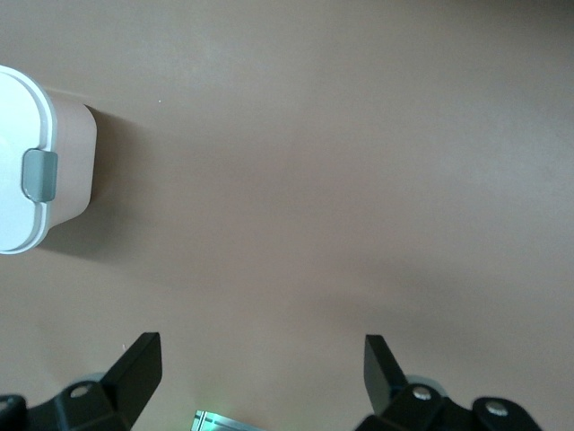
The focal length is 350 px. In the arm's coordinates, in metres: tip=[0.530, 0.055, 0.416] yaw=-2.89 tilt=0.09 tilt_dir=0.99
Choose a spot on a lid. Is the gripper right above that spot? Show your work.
Lid: at (29, 159)
Where the gripper would land: (297, 208)
Gap right in the picture ≈ -0.324 m
Gap up in the picture ≈ 0.086 m
Picture right, in the arm's axes = (cos(yaw), sin(yaw)) = (cos(-2.89), sin(-2.89)) = (-0.969, -0.249)
Picture up, in the arm's axes = (-sin(yaw), cos(yaw)) = (0.249, -0.969)
Move = gap right × picture right + gap up × picture up = -0.324 × (-0.969, -0.249) + 0.086 × (0.249, -0.969) = (0.335, -0.003) m
Goal = tip + move = (0.530, 0.055) + (0.335, -0.003) = (0.865, 0.052) m
Distance to move = √(0.335² + (-0.003)²) = 0.335 m
Lined up (within 0.02 m)? 0.335 ≥ 0.02, so no
